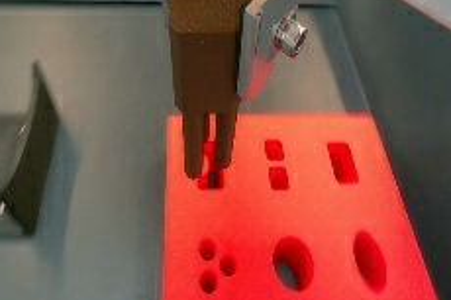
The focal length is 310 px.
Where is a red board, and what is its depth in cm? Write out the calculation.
Pixel: (306, 248)
Edge pixels: (165, 237), (412, 237)
Span in pixels = 412 - 165 = 247 px
Real span: about 22.6 cm
Depth = focal length * real span / span in pixels = 310 * 22.6 / 247 = 28.4 cm
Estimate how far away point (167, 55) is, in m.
0.45
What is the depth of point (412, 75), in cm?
34.9
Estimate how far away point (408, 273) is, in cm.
26.3
